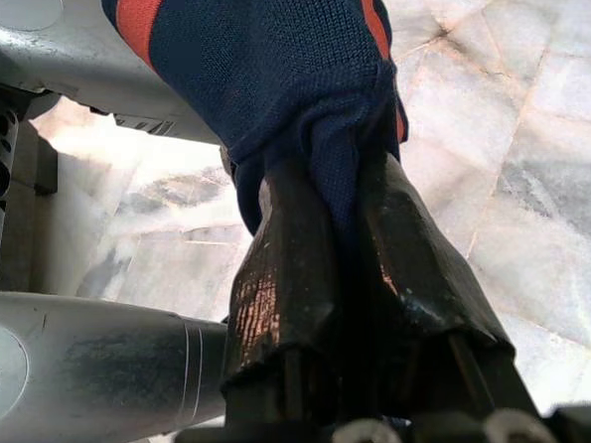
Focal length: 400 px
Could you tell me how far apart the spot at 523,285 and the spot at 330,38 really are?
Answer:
About 79.8 centimeters.
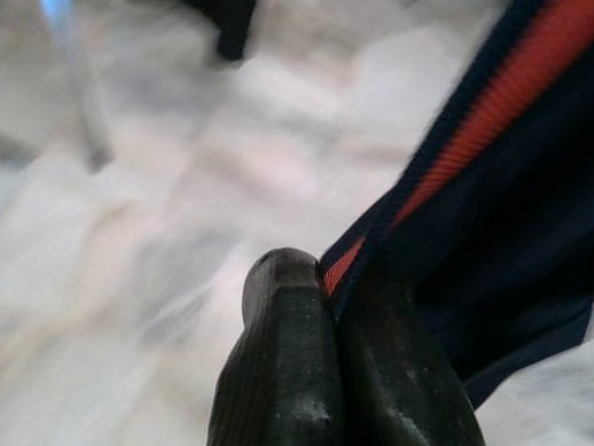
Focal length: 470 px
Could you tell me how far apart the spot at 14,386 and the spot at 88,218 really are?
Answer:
About 29.6 centimeters.
